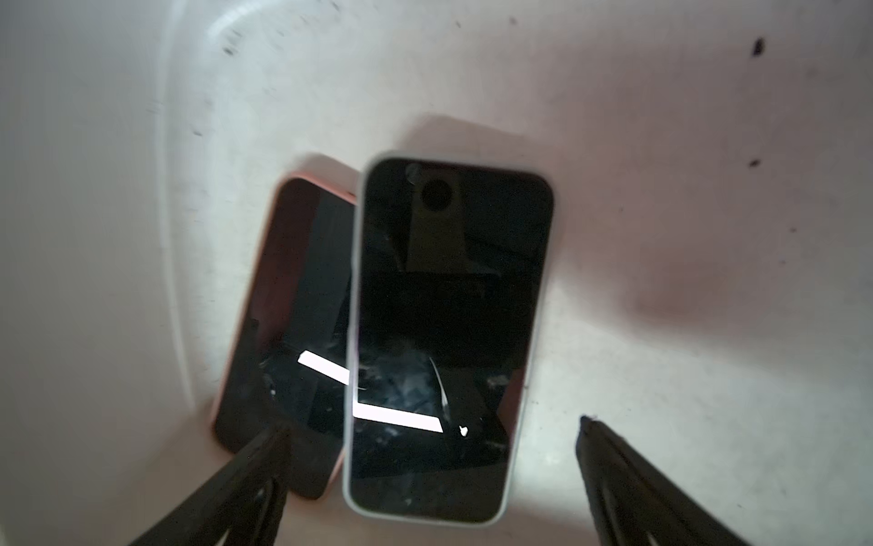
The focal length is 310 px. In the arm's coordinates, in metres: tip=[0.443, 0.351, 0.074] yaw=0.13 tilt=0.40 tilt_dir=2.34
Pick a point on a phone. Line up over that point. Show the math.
Phone: at (423, 431)
Where the gripper would land: (456, 379)
Error right in the image ≈ -0.014 m
Error up in the image ≈ -0.025 m
Image right, in the arm's axes = (cos(yaw), sin(yaw)) = (cos(0.13), sin(0.13)) = (0.992, 0.130)
Image up, in the arm's axes = (-sin(yaw), cos(yaw)) = (-0.130, 0.992)
Move = error right × image right + error up × image up = -0.014 × (0.992, 0.130) + (-0.025) × (-0.130, 0.992) = (-0.011, -0.027) m
Goal = tip + move = (0.443, 0.351) + (-0.011, -0.027) = (0.432, 0.324) m
Distance to move = √((-0.011)² + (-0.027)²) = 0.029 m
Lined up before moving (within 0.02 m)? 0.029 ≥ 0.02, so no
